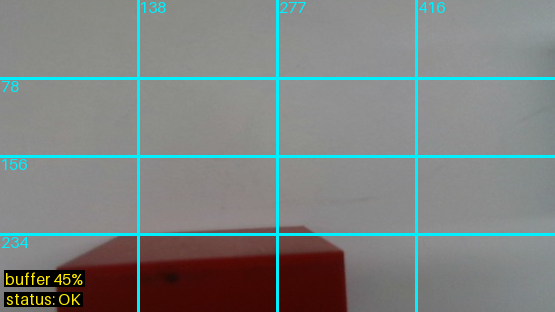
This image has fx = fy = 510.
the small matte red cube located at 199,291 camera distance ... 8 cm
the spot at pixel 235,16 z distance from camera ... 12 cm
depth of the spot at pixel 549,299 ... 12 cm
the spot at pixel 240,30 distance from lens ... 12 cm
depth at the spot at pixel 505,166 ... 12 cm
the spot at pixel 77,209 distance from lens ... 12 cm
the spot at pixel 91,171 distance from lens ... 12 cm
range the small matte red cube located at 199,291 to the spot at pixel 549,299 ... 9 cm
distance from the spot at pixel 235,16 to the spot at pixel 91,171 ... 5 cm
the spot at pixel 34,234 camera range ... 12 cm
